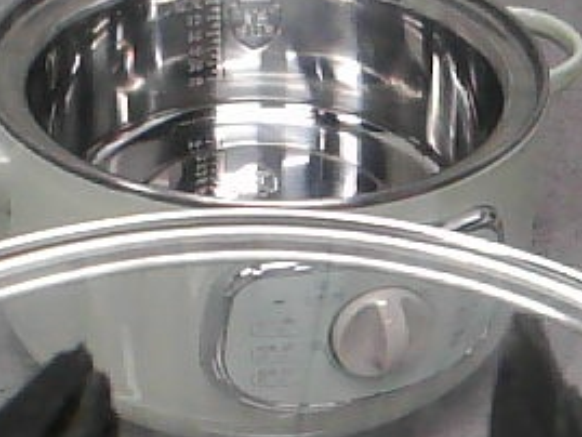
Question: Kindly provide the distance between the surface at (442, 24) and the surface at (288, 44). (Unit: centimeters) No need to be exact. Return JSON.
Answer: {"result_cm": 9}

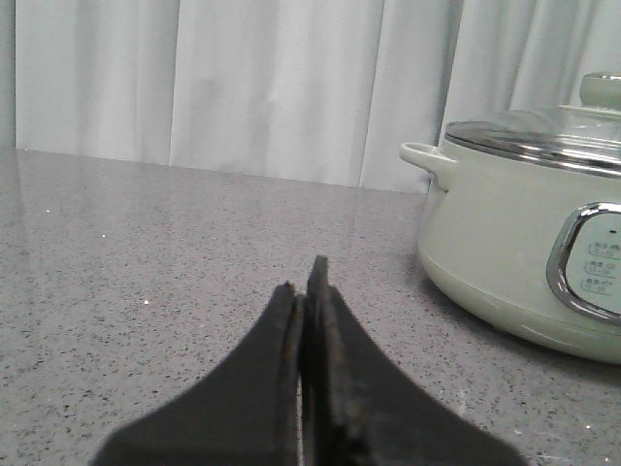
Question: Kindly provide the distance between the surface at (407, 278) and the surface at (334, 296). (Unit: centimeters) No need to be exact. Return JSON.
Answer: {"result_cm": 34}

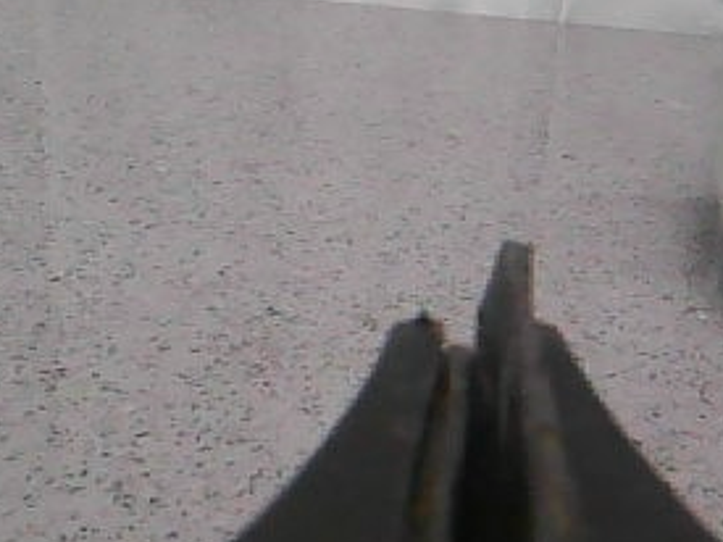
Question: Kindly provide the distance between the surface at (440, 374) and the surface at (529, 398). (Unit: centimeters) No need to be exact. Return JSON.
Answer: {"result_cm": 1}

